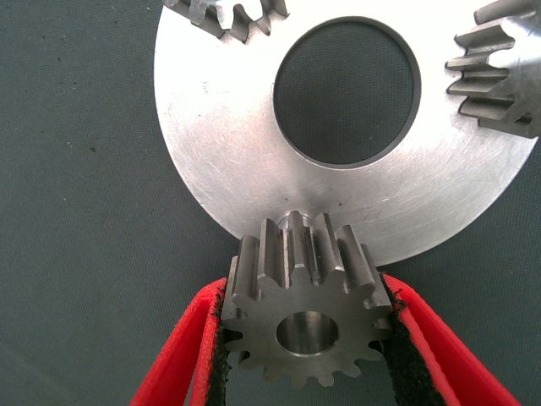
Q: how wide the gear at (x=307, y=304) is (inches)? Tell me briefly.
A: Somewhere near 1.6 inches.
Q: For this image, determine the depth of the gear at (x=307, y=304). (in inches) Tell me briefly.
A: Roughly 3.0 inches.
